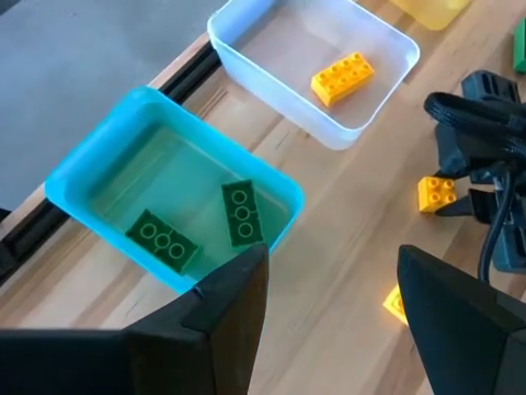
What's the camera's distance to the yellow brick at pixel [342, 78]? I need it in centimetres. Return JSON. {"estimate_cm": 38.5}
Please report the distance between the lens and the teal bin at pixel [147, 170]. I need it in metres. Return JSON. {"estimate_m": 0.362}
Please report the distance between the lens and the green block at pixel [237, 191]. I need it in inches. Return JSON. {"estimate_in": 13.4}
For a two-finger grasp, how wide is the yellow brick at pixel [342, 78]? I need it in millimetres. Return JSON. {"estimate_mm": 36}
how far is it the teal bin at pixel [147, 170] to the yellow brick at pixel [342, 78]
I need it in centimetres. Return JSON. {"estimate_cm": 22.7}
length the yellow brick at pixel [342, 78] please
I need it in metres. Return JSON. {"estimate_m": 0.066}
